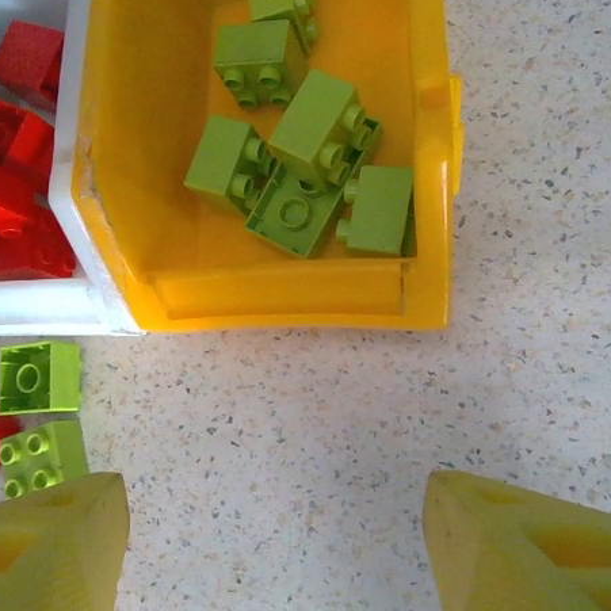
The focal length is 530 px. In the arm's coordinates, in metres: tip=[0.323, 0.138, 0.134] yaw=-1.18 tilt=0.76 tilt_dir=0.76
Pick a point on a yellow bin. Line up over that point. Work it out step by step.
Yellow bin: pixel (279, 297)
Spot straight below the gripper: (377, 459)
Error right in the image ≈ -0.026 m
Error up in the image ≈ 0.057 m
Image right, in the arm's axes = (cos(yaw), sin(yaw)) = (cos(-1.18), sin(-1.18)) = (0.381, -0.925)
Image up, in the arm's axes = (-sin(yaw), cos(yaw)) = (0.925, 0.381)
Move = error right × image right + error up × image up = -0.026 × (0.381, -0.925) + 0.057 × (0.925, 0.381) = (0.043, 0.046) m
New position = tip + move = (0.323, 0.138) + (0.043, 0.046) = (0.366, 0.184) m
Distance to move = √(0.043² + 0.046²) = 0.063 m
Lined up to begin with (within 0.02 m)? 0.063 ≥ 0.02, so no
